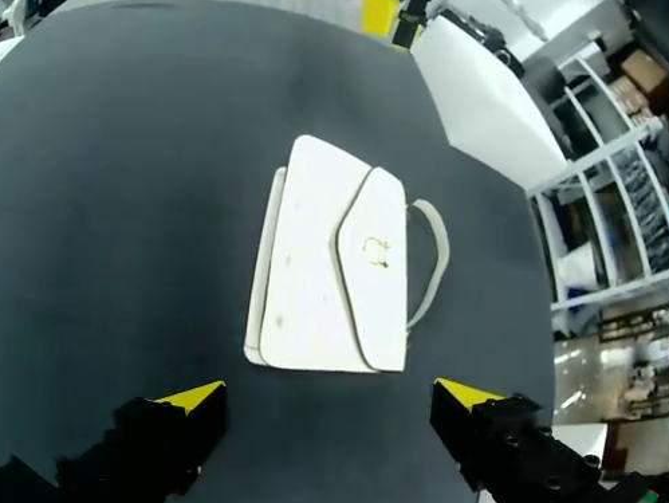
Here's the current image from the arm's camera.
distant one of the small metal clasp at x=377, y=252, the thin strap at x=444, y=259: thin strap
point-to-point distance the small metal clasp at x=377, y=252–the point at x=303, y=295 (millimetres): 78
measured depth of the point at x=303, y=295 (millimetres): 201
